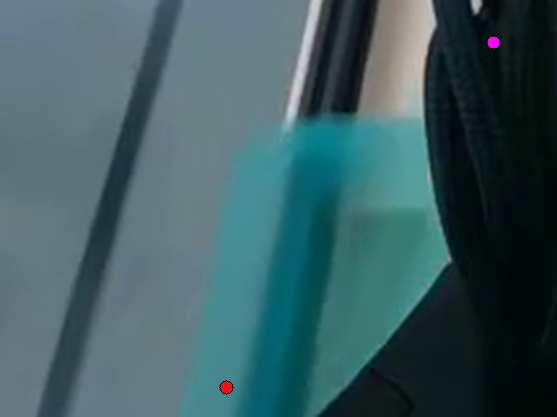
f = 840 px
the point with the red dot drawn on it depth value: 0.32 m
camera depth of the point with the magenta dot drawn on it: 0.09 m
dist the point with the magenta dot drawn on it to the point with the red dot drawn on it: 0.25 m
